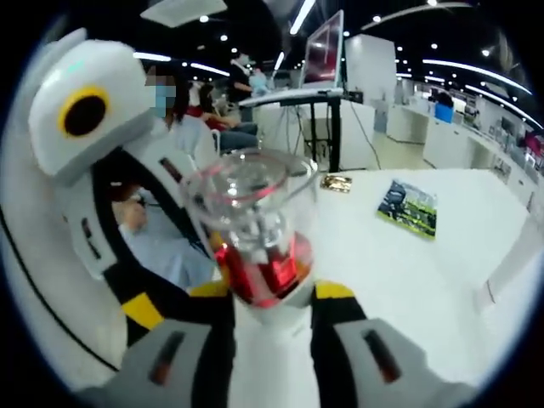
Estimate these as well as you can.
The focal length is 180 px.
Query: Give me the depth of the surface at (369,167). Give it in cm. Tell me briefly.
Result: Roughly 193 centimeters.
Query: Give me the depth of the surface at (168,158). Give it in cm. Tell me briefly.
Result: Roughly 10 centimeters.
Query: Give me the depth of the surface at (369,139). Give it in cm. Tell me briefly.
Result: Roughly 168 centimeters.
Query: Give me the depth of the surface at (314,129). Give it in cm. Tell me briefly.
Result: Roughly 139 centimeters.
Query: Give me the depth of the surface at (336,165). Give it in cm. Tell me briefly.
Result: Roughly 69 centimeters.
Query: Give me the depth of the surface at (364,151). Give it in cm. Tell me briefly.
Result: Roughly 177 centimeters.
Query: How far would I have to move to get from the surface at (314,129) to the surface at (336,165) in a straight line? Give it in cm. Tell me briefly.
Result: My estimate is 84 centimeters.
